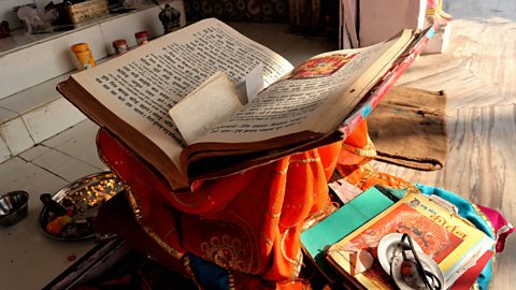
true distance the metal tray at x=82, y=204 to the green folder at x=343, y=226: 55.9 centimeters
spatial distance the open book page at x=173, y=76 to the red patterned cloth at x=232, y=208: 19.0 centimeters
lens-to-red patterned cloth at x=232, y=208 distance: 63.1 centimeters
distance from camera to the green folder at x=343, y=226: 75.3 centimeters
